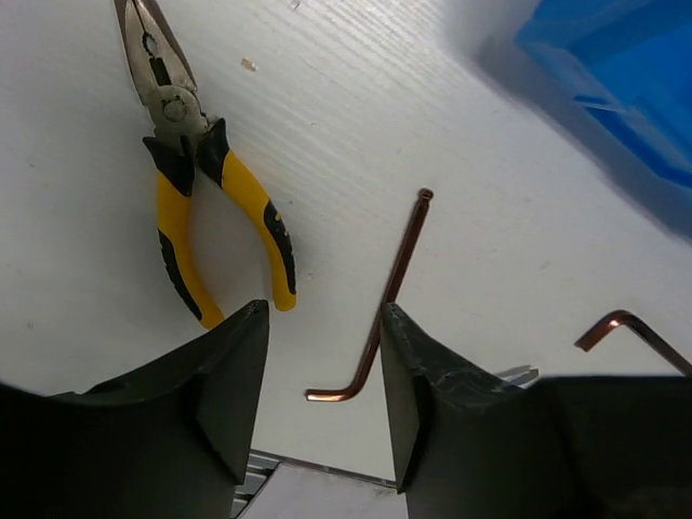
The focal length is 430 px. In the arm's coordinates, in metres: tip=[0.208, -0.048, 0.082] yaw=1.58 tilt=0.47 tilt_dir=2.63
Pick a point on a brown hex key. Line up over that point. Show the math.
Brown hex key: pixel (316, 395)
Spot straight below the gripper: (292, 231)
Error right in the picture ≈ 0.009 m
Error up in the picture ≈ -0.115 m
Picture right, in the arm's axes = (cos(yaw), sin(yaw)) = (cos(1.58), sin(1.58)) = (-0.009, 1.000)
Picture up, in the arm's axes = (-sin(yaw), cos(yaw)) = (-1.000, -0.009)
Move = error right × picture right + error up × picture up = 0.009 × (-0.009, 1.000) + (-0.115) × (-1.000, -0.009) = (0.115, 0.010) m
New position = tip + move = (0.208, -0.048) + (0.115, 0.010) = (0.323, -0.038) m
Length of the move = √(0.115² + 0.010²) = 0.115 m
Lined up before moving (within 0.02 m)? 0.115 ≥ 0.02, so no
